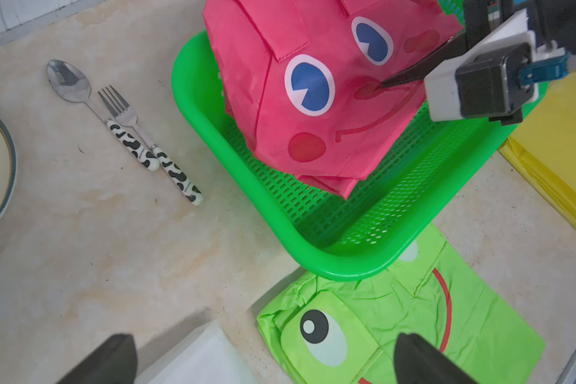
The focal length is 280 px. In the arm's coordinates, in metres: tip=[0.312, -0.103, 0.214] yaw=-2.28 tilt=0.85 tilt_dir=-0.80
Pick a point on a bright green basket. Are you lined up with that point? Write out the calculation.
Bright green basket: at (317, 236)
Spot straight below the gripper: (237, 314)
Offset right in the image ~ 0.087 m
Offset up in the image ~ 0.075 m
Image right, in the arm's axes = (cos(yaw), sin(yaw)) = (cos(-2.28), sin(-2.28)) = (-0.651, -0.759)
Image up, in the arm's axes = (-sin(yaw), cos(yaw)) = (0.759, -0.651)
Move = offset right * image right + offset up * image up = 0.087 * (-0.651, -0.759) + 0.075 * (0.759, -0.651) = (0.000, -0.115) m
New position = tip + move = (0.312, -0.103) + (0.000, -0.115) = (0.312, -0.218) m
Distance to move = sqrt(0.000**2 + (-0.115)**2) = 0.115 m
Lined up (within 0.02 m)? 0.115 >= 0.02, so no
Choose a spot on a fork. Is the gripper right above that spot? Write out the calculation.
Fork: at (118, 106)
Spot straight below the gripper: (237, 314)
Offset right in the image ~ -0.149 m
Offset up in the image ~ 0.217 m
Image right, in the arm's axes = (cos(yaw), sin(yaw)) = (cos(-2.28), sin(-2.28)) = (-0.651, -0.759)
Image up, in the arm's axes = (-sin(yaw), cos(yaw)) = (0.759, -0.651)
Move = offset right * image right + offset up * image up = -0.149 * (-0.651, -0.759) + 0.217 * (0.759, -0.651) = (0.262, -0.028) m
New position = tip + move = (0.312, -0.103) + (0.262, -0.028) = (0.574, -0.131) m
Distance to move = sqrt(0.262**2 + (-0.028)**2) = 0.263 m
Lined up (within 0.02 m)? 0.263 >= 0.02, so no
